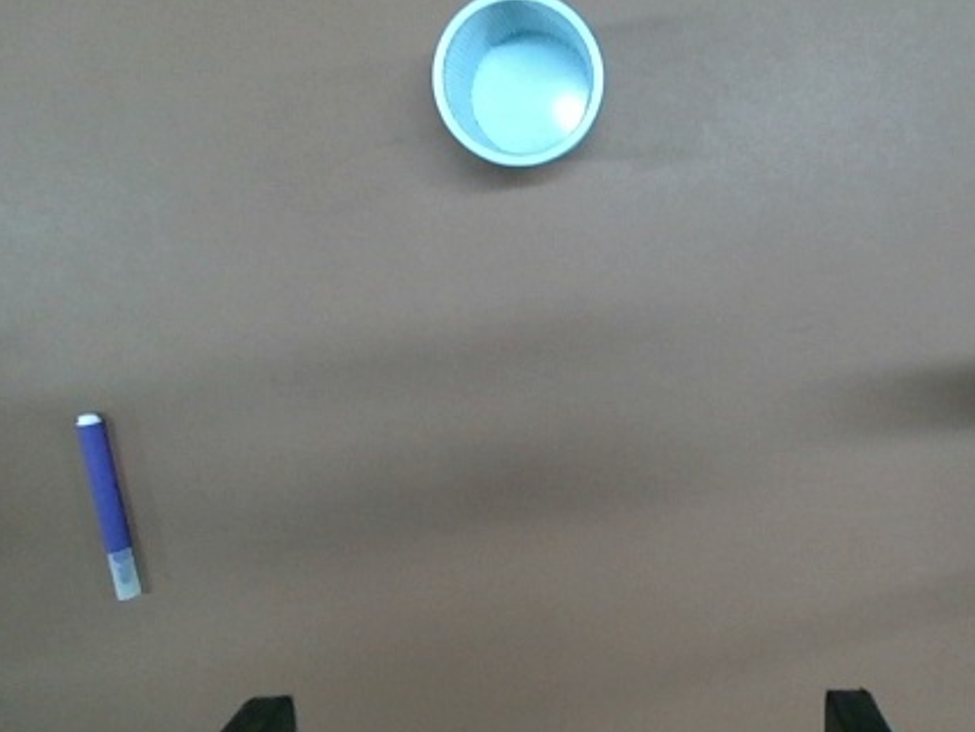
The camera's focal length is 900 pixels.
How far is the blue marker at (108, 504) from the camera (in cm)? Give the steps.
Physical size ≈ 13.4 cm
Endpoints: (87, 413), (131, 597)
Size in pixels = sqrt((131 - 87)^2 + (597 - 413)^2) = 189 px
Distance = focal length * physical size / size in pixels = 900 * 13.4 / 189 = 63.8 cm
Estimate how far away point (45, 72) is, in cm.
56.4
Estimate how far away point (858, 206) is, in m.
0.577
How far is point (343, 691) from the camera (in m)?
0.646
